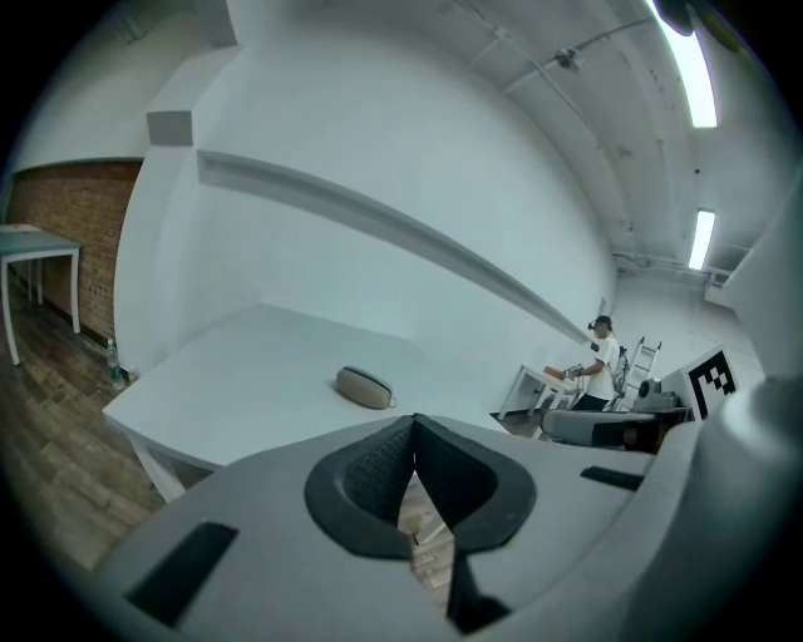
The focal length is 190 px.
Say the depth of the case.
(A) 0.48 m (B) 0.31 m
A
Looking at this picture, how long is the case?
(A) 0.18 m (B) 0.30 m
A
